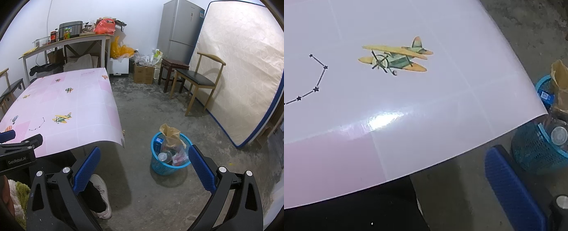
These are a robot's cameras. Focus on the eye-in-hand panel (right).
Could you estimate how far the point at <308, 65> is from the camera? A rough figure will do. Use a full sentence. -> The camera sees the point at <308, 65> at a depth of 23 centimeters.
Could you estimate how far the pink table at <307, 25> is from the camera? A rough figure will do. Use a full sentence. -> The camera sees the pink table at <307, 25> at a depth of 25 centimeters.
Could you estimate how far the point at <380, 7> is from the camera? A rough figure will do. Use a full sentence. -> The camera sees the point at <380, 7> at a depth of 28 centimeters.
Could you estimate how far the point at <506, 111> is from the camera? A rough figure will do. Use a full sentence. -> The camera sees the point at <506, 111> at a depth of 23 centimeters.
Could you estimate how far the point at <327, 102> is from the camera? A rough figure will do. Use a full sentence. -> The camera sees the point at <327, 102> at a depth of 21 centimeters.
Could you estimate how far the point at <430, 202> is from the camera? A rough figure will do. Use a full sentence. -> The camera sees the point at <430, 202> at a depth of 64 centimeters.
